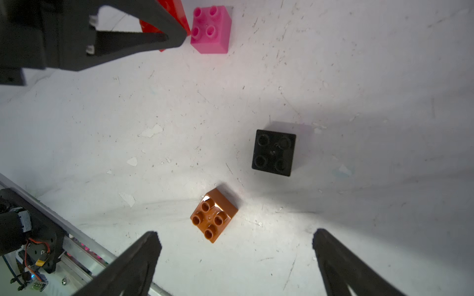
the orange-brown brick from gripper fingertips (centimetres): 6.2
